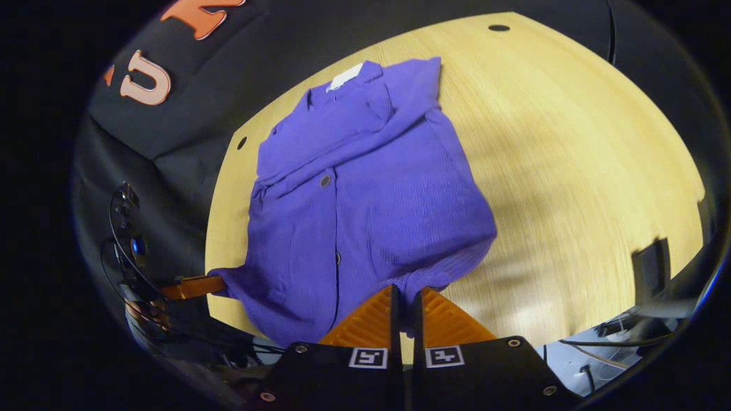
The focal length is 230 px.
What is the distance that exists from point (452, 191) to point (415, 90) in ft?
0.632

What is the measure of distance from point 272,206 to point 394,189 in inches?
8.87

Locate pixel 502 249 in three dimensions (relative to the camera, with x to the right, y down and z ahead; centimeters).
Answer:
(12.6, 4.8, 17.9)

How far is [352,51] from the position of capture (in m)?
0.491

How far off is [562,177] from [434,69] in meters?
0.274

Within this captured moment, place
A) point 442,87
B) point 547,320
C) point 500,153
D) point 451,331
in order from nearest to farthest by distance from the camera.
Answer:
point 451,331 < point 547,320 < point 500,153 < point 442,87

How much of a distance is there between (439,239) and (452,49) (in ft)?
1.359

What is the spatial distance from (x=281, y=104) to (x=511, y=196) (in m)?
0.658

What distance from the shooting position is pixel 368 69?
15.28 inches

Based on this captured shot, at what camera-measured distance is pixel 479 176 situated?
216 mm

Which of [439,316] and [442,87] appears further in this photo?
[442,87]

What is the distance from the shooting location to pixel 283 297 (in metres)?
0.284

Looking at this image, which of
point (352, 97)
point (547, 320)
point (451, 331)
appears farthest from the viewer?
point (352, 97)

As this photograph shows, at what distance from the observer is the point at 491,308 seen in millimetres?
163

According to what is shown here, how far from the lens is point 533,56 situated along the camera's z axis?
0.719ft

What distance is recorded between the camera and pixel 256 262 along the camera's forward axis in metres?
0.345

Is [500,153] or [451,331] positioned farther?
[500,153]

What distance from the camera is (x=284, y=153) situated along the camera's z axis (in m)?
0.396

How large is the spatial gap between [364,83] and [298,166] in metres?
0.225

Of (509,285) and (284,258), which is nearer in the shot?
(509,285)

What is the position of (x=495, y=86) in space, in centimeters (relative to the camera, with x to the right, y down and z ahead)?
(18.2, -19.6, 24.1)

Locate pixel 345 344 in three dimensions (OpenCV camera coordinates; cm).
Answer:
(-1.2, 7.1, 8.3)

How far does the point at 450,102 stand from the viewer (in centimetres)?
27.1
